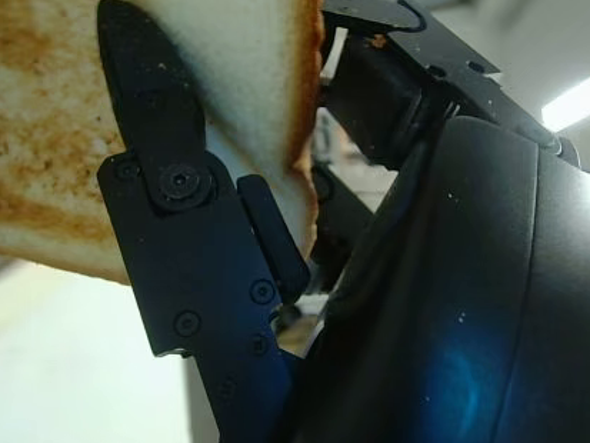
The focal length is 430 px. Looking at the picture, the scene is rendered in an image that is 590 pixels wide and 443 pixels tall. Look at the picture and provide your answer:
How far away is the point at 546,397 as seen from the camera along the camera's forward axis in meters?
0.054

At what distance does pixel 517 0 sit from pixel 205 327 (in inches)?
201.96

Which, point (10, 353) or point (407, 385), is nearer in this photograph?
point (407, 385)

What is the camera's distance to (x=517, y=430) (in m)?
0.053

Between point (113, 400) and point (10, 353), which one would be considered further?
point (113, 400)

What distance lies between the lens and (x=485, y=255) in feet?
0.203

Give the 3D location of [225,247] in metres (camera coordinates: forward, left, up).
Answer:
(0.077, 0.012, -0.005)

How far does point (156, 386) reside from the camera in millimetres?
507

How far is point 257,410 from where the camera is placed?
7.0 centimetres

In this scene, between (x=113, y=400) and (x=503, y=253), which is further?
(x=113, y=400)

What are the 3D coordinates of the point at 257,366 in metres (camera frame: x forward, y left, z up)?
(0.072, 0.006, -0.024)

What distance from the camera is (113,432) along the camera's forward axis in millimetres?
424

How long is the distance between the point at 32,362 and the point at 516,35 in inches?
196.21

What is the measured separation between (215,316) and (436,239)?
0.039 meters

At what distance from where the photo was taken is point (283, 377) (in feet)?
0.234

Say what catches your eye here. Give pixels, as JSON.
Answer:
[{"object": "toast", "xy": [30, 52]}]

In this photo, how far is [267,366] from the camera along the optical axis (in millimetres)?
72
